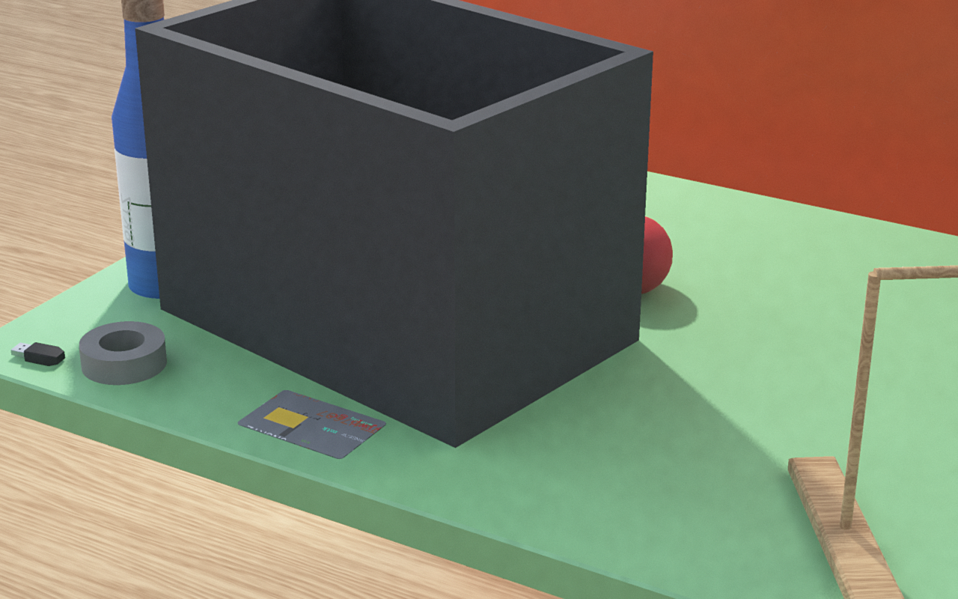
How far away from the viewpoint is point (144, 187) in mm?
1274

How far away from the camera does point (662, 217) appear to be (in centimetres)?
145.3

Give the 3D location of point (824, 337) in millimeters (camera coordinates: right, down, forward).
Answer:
(253, 28, 1261)

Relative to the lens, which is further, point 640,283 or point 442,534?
point 640,283

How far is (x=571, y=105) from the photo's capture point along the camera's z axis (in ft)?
3.626

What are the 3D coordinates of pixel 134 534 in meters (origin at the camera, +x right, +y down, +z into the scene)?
(-0.420, 0.287, 2.095)

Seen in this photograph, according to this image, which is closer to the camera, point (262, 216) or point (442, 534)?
point (442, 534)

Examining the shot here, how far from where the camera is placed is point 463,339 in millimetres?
1093

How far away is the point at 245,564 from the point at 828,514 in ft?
3.722

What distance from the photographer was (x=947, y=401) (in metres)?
1.177

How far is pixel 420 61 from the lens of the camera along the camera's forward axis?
4.232ft

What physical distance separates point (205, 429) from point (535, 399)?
0.224 metres

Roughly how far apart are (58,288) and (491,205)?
5.768 feet

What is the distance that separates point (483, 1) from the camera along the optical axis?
1.738 metres

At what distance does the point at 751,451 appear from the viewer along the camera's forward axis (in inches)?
44.03

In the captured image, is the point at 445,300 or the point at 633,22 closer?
the point at 445,300

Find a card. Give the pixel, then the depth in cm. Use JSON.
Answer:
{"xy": [312, 424], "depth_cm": 114.7}

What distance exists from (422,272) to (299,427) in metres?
0.144
